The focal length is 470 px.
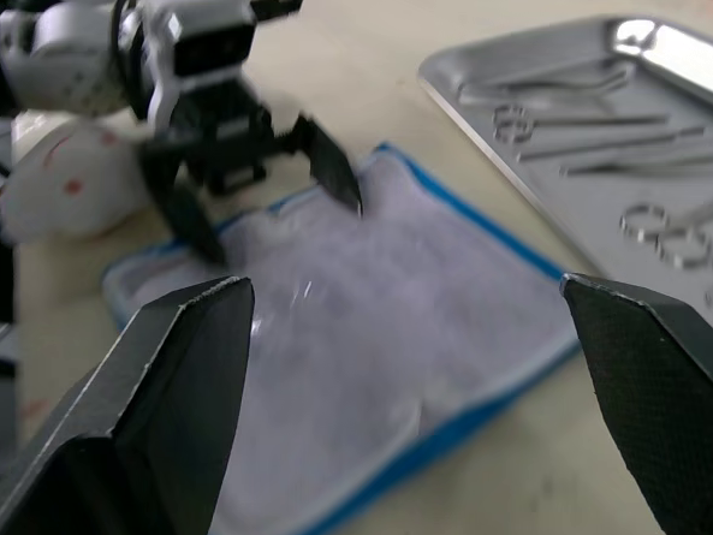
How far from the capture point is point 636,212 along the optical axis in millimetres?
263

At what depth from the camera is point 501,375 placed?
0.198m

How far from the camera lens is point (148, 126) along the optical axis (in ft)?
1.115

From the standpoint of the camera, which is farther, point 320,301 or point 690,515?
point 320,301

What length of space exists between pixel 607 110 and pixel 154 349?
360 mm

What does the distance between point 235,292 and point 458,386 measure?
0.131 metres

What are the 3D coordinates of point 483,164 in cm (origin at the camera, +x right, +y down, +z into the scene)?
(8.3, -6.8, 30.6)

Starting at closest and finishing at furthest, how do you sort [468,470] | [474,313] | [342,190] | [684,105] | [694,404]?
1. [694,404]
2. [468,470]
3. [474,313]
4. [342,190]
5. [684,105]

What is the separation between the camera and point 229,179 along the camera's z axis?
0.290 meters

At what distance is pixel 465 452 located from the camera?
0.177m

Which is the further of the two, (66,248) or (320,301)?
(66,248)

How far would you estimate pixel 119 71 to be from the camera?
277 mm

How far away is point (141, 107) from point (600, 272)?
27.2 cm

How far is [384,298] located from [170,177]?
0.120 m

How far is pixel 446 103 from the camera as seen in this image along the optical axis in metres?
0.349

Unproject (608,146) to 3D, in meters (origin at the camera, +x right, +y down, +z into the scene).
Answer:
(0.165, -0.079, 0.304)

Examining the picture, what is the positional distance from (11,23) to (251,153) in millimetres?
170

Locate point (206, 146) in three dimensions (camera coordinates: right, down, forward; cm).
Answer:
(-7.5, -6.1, 23.5)

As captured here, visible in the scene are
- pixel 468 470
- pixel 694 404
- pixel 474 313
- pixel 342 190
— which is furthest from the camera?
pixel 342 190

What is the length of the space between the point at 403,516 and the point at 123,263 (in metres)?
0.190

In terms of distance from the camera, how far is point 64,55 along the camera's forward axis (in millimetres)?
272

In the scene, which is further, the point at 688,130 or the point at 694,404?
the point at 688,130

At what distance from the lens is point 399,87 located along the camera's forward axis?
1.260ft
